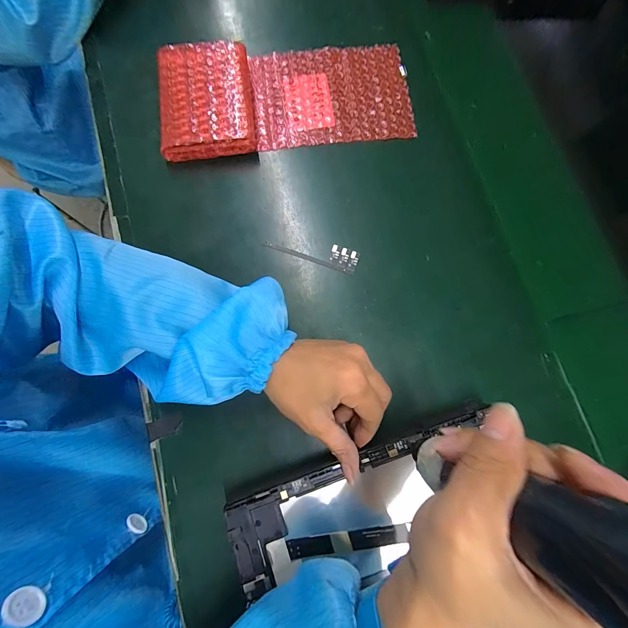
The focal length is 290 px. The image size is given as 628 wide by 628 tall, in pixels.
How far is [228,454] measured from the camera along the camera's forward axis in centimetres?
27.1

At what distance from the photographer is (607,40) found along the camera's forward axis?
15.91 inches

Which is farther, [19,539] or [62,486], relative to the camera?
[62,486]

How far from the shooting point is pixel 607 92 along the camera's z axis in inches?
17.68

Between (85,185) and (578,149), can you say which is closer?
(578,149)

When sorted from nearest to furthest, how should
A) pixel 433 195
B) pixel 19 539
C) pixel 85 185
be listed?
pixel 19 539 < pixel 433 195 < pixel 85 185

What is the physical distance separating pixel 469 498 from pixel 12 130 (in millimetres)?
765

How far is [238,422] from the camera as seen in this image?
0.28 metres

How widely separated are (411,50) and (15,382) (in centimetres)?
52.9

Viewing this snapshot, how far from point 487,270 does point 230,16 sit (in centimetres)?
42.5

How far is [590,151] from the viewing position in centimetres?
50.4

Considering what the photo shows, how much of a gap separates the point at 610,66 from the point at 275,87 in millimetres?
494

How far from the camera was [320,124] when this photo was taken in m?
0.33

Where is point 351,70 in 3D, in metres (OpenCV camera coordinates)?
(0.043, -0.285, 0.342)

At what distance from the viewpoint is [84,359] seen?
0.25m

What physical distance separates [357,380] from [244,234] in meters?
0.19

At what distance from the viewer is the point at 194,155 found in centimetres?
30.9

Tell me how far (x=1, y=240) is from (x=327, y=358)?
9.15 inches

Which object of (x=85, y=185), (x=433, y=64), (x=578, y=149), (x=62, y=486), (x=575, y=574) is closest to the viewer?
(x=575, y=574)

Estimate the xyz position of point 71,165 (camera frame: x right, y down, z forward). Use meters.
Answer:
(-0.469, -0.287, 0.567)

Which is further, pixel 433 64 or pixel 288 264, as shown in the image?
pixel 433 64

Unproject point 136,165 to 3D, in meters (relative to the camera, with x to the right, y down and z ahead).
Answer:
(-0.193, -0.161, 0.317)

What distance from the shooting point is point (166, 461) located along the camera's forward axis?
0.878ft
